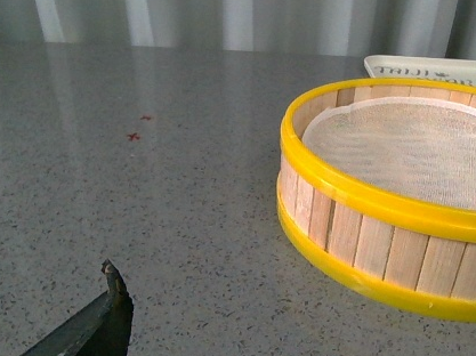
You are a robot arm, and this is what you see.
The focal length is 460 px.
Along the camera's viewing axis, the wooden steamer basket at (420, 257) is 224 mm out.
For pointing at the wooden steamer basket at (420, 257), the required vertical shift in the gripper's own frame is down.
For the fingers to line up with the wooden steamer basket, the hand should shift 62 mm right.
